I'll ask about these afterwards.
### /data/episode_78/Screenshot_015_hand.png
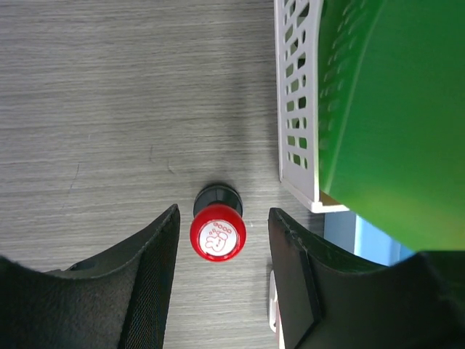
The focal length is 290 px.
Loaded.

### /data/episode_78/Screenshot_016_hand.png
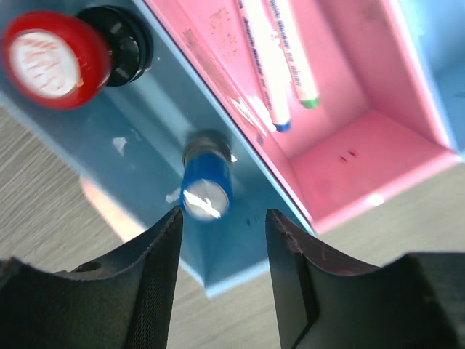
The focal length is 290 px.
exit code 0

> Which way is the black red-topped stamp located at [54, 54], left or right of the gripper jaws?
Left
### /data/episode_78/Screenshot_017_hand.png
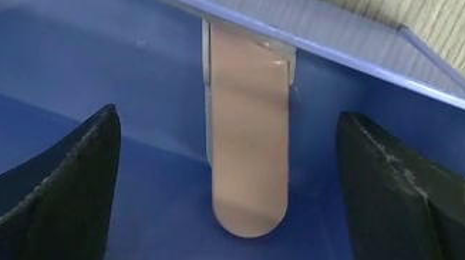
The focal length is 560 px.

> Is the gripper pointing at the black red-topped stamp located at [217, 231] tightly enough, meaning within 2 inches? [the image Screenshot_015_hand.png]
Yes
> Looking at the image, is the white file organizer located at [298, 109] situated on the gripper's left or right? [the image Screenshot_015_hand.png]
Right
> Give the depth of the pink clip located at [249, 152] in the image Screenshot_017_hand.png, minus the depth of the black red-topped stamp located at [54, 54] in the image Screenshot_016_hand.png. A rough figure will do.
2 inches
